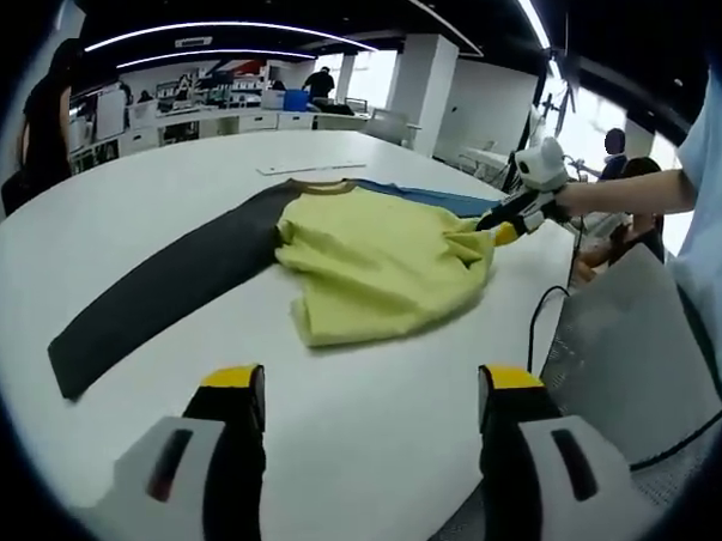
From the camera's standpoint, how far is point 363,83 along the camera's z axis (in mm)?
4668

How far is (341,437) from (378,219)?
0.31m

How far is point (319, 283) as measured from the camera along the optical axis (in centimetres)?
24.7

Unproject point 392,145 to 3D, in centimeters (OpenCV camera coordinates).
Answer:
(13.6, -55.5, 102.0)

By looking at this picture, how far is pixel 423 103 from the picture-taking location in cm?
352.8

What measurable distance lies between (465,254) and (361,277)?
0.15 metres

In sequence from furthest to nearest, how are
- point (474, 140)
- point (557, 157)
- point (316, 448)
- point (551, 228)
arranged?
point (474, 140) → point (551, 228) → point (557, 157) → point (316, 448)

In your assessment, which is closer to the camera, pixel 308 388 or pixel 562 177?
pixel 308 388

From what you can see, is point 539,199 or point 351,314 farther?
point 539,199

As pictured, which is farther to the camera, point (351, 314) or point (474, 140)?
point (474, 140)

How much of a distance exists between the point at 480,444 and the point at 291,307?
0.653 feet

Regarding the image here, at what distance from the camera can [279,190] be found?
404mm

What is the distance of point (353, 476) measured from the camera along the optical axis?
11.8 centimetres

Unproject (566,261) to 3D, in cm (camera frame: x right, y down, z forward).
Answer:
(45.8, -1.6, 42.5)

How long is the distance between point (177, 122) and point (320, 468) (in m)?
2.49

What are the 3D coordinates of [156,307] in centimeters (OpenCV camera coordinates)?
(-19.7, 3.7, 18.2)

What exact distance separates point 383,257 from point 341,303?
8.8cm

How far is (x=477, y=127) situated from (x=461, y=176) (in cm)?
443.8

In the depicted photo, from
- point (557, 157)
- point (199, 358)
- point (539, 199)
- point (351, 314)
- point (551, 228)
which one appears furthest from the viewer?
point (551, 228)

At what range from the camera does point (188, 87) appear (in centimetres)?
329.2

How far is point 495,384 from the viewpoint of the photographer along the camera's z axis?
85 mm

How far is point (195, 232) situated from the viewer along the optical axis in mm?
285

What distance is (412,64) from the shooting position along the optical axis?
3.31 m
